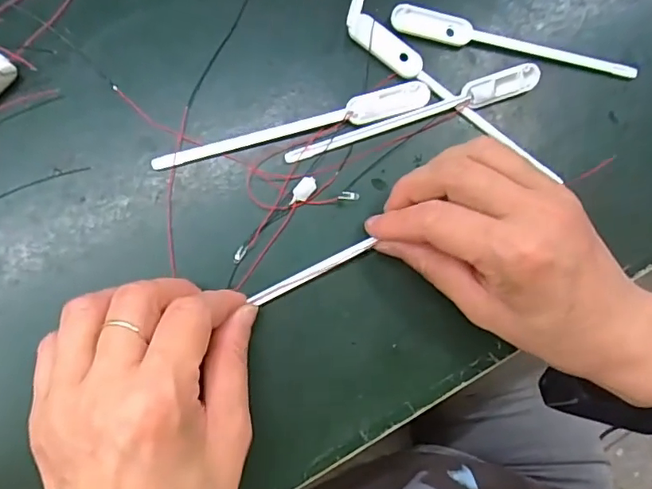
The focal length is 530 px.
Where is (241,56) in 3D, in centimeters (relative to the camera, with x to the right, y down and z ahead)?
(-4.4, -9.8, 28.1)

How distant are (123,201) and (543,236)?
0.199m

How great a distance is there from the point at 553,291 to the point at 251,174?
155mm

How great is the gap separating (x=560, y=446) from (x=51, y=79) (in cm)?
43.9

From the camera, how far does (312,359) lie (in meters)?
0.276

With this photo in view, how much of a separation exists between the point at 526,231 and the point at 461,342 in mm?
87

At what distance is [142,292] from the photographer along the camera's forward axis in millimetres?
225

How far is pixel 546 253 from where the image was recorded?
0.704ft

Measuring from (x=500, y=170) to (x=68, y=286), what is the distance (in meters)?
0.211

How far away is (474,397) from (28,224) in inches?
13.58

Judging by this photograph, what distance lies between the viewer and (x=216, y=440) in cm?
21.8

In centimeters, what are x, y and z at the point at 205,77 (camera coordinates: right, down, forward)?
(-6.2, -8.6, 27.9)

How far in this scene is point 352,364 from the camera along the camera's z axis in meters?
0.275

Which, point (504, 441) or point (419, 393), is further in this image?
point (504, 441)

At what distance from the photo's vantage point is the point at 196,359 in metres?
0.210

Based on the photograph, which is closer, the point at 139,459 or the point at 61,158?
the point at 139,459

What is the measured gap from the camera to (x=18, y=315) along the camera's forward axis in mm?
260

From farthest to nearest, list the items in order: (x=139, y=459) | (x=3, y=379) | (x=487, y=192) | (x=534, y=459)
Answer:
1. (x=534, y=459)
2. (x=3, y=379)
3. (x=487, y=192)
4. (x=139, y=459)

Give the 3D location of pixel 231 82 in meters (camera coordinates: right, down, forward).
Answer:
(-0.049, -0.084, 0.279)

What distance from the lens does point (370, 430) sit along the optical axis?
0.893 ft

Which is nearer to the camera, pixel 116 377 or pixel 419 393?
pixel 116 377

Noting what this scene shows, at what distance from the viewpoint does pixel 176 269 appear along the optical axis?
0.885ft

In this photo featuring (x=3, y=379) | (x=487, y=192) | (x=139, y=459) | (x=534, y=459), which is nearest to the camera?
(x=139, y=459)
